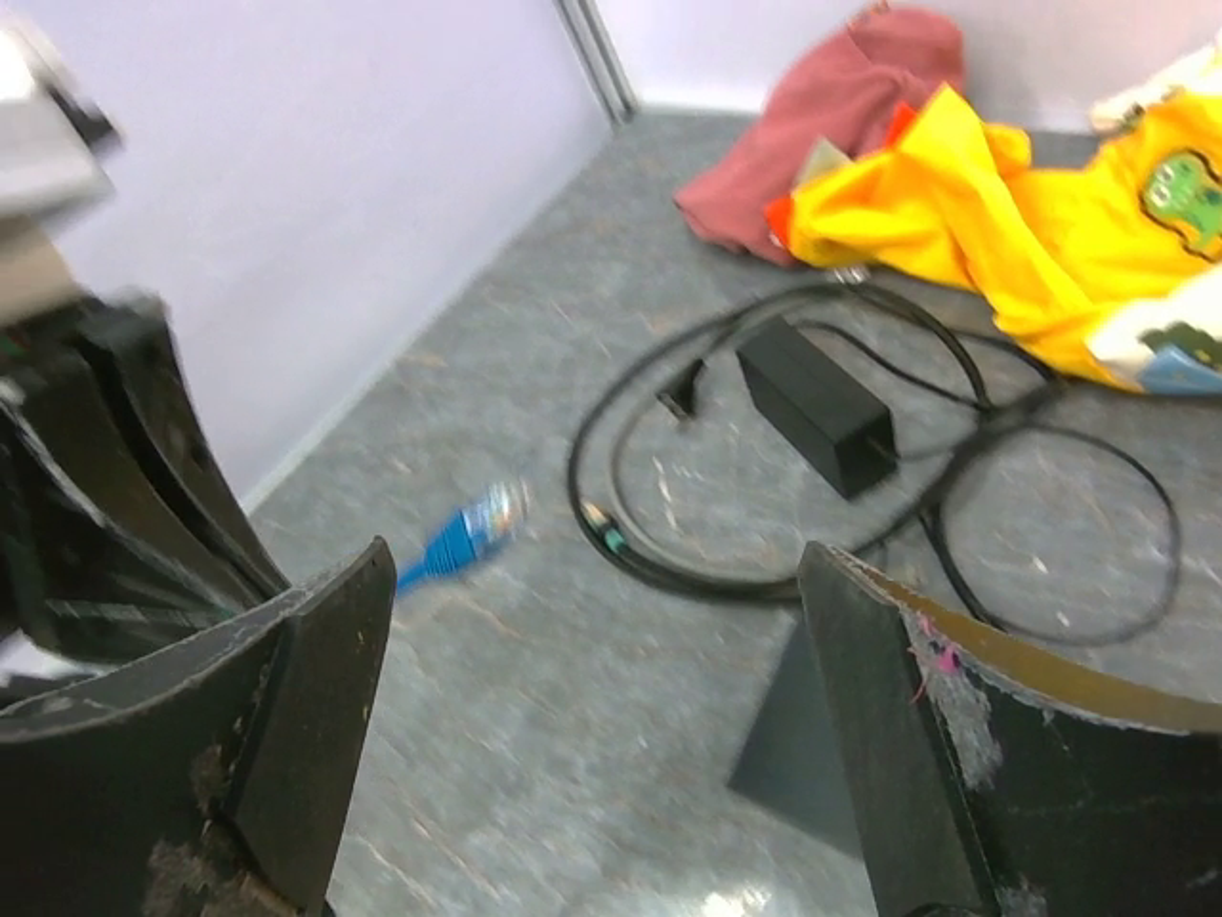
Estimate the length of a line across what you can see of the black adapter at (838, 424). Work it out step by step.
True size ≈ 11.4 cm
Endpoints: (753, 338), (889, 475)
Size in pixels = √((889 − 753)² + (475 − 338)²) = 193 px
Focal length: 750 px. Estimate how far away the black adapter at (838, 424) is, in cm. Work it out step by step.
Distance from the camera = focal length × true size ÷ size in pixels = 750 × 11.4 ÷ 193 = 44.3 cm
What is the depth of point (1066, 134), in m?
0.54
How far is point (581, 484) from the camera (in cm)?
53.3
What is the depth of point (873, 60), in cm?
51.1
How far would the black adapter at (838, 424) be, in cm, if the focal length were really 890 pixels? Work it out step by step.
Distance from the camera = focal length × true size ÷ size in pixels = 890 × 11.4 ÷ 193 = 52.6 cm
